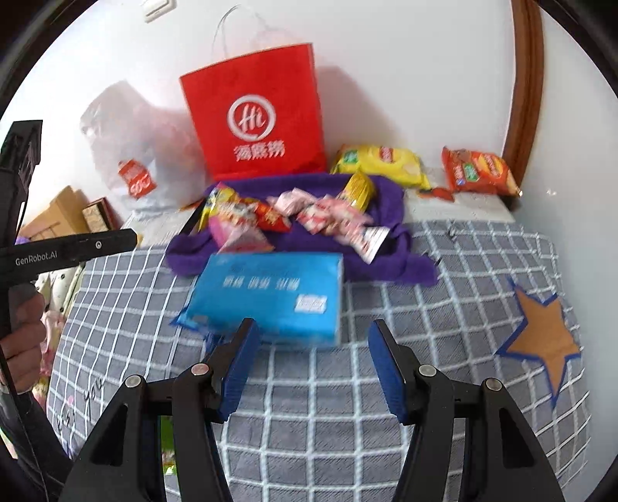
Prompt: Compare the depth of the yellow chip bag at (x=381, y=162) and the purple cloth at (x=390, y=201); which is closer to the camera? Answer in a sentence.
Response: Comparing the yellow chip bag at (x=381, y=162) with the purple cloth at (x=390, y=201), the nearer to the camera is the purple cloth.

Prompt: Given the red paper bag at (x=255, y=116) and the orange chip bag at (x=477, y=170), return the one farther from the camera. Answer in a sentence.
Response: When the red paper bag at (x=255, y=116) and the orange chip bag at (x=477, y=170) are compared by camera distance, the farther is the orange chip bag.

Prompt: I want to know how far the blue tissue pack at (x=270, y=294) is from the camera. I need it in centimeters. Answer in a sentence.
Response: From the viewpoint of this photo, the blue tissue pack at (x=270, y=294) is 21.8 centimeters away.

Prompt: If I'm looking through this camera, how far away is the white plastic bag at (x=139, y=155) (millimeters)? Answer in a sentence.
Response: The distance from the camera to the white plastic bag at (x=139, y=155) is 325 millimeters.

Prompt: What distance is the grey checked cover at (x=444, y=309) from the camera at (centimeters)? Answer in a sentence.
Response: The grey checked cover at (x=444, y=309) lies at roughly 24.4 centimeters from the camera.

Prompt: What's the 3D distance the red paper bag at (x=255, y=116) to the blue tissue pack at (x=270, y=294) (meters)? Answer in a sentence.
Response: The distance of the red paper bag at (x=255, y=116) from the blue tissue pack at (x=270, y=294) is about 0.300 meters.

